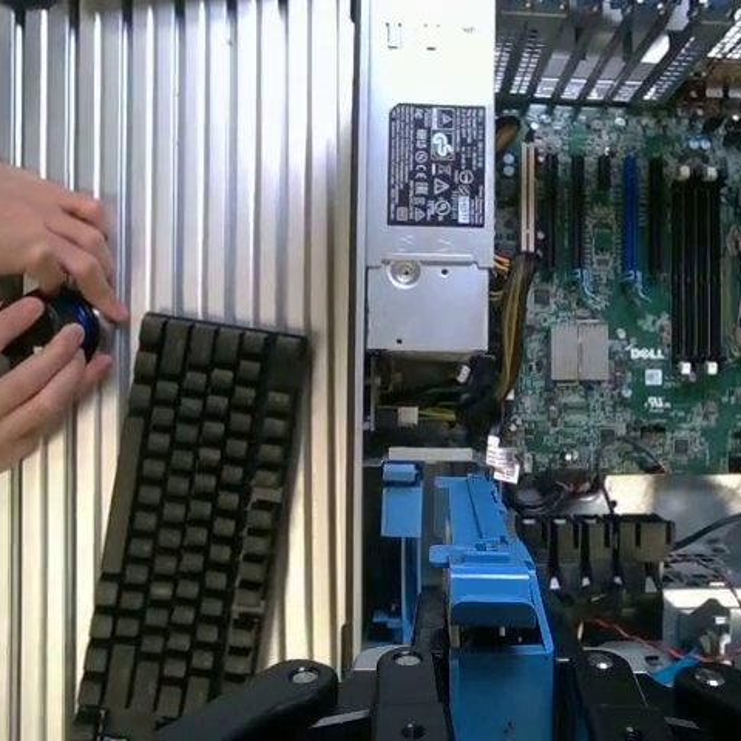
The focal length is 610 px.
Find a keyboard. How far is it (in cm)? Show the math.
Pixel: (206, 443)
Edges: (109, 525), (275, 552)
Apparent span = √((275 - 109)² + (552 - 525)²) = 168 px
True span ≈ 12.2 cm
Depth = focal length · true span / apparent span = 610 · 12.2 / 168 = 44.3 cm
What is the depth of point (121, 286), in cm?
47.3
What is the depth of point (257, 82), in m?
0.475
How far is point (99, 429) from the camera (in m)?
0.471
